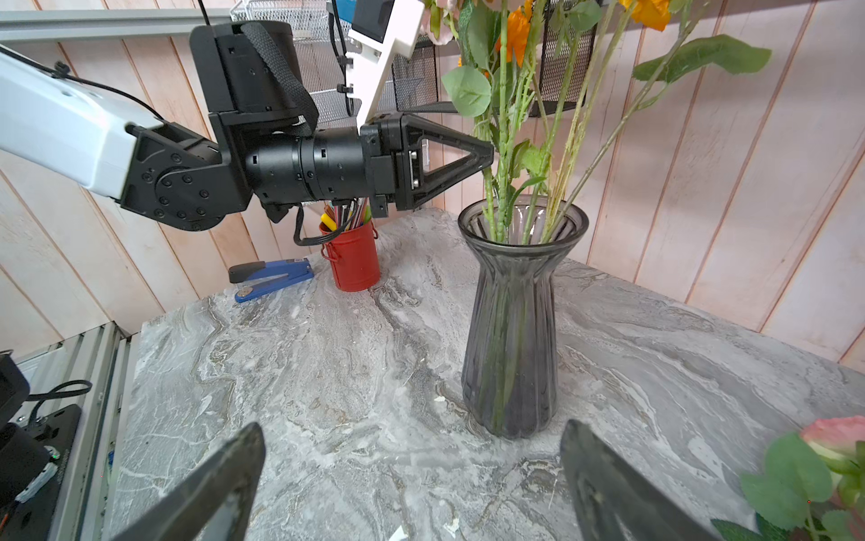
**Question:** To nudge the vase with the gripper, which way should the gripper head, right or left, from the camera's view?
**Answer:** right

**Question:** In a top-to-bottom list of what's in the photo, would the vase be placed ahead of the orange bloom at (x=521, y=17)?
**Answer:** no

**Question:** Which answer, right or left, is the mistaken side of the gripper where the orange bloom sits in the camera view?
**Answer:** left

